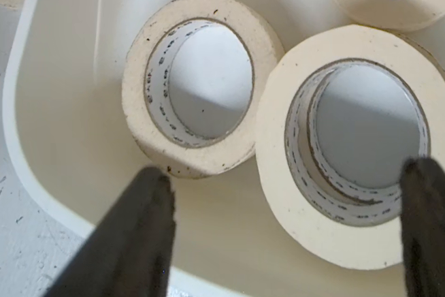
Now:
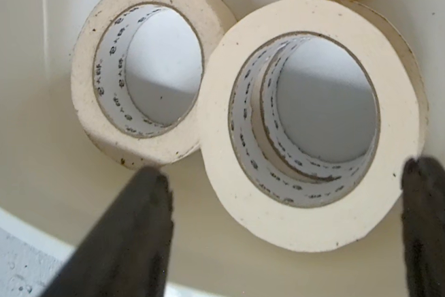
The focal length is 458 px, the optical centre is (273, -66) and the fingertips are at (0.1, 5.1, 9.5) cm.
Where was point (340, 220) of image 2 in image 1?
[388, 241]
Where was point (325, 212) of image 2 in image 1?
[374, 232]
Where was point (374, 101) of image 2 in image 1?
[423, 131]
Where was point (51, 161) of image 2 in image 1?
[99, 162]
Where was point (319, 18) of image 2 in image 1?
[376, 48]
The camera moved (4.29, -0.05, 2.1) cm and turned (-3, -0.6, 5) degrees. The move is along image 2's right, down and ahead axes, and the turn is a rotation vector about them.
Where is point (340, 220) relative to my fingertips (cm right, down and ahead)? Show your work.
In image 1: (388, 241)
Lens distortion: small
With the camera's turn undone = (388, 241) rotated by (3, 0.6, -5) degrees = (414, 197)
Parallax in x = 414 − 340 = 74 px
Pixels from centre = 414 − 273 = 141 px
Depth = (focal length × move right − pixels from centre × move ahead) ÷ parallax = (458 × 4.29 − 141 × 2.1) ÷ 74 = (1964.82 − 296.1) ÷ 74 = 1668.72 ÷ 74 = 22.6 cm
Right of the camera ≈ 3.2 cm
Down from the camera ≈ 13.1 cm
Offset = (right, down, depth) − fingertips = (3.2, 13.1, 22.6) − (0.1, 5.1, 9.5) = (3.1, 8.0, 13.1) cm
If I closed now, would that point be between the fingertips? no
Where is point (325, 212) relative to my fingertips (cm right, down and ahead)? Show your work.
In image 1: (374, 232)
Lens distortion: small
With the camera's turn undone = (374, 232) rotated by (3, 0.6, -5) degrees = (400, 190)
Parallax in x = 400 − 325 = 75 px
Pixels from centre = 400 − 273 = 127 px
Depth = (focal length × move right − pixels from centre × move ahead) ÷ parallax = (458 × 4.29 − 127 × 2.1) ÷ 75 = (1964.82 − 266.7) ÷ 75 = 1698.12 ÷ 75 = 22.6 cm
Right of the camera ≈ 2.5 cm
Down from the camera ≈ 12.9 cm
Offset = (right, down, depth) − fingertips = (2.5, 12.9, 22.6) − (0.1, 5.1, 9.5) = (2.4, 7.8, 13.1) cm
If I closed now, would that point be between the fingertips? no
